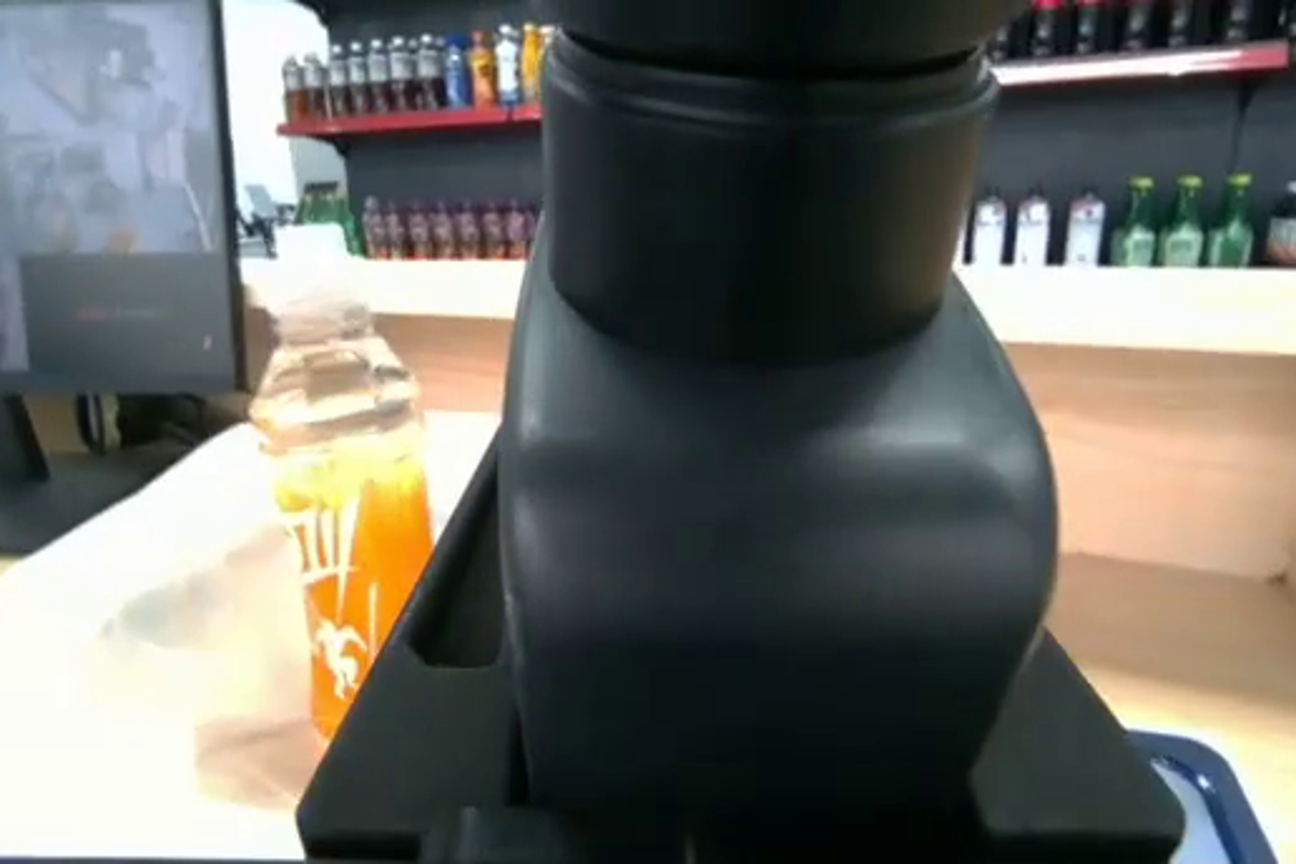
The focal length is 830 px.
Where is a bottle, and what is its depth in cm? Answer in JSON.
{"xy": [337, 415], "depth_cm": 30.8}
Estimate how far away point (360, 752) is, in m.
0.074
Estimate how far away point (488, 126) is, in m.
2.143
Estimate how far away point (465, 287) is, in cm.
55.2
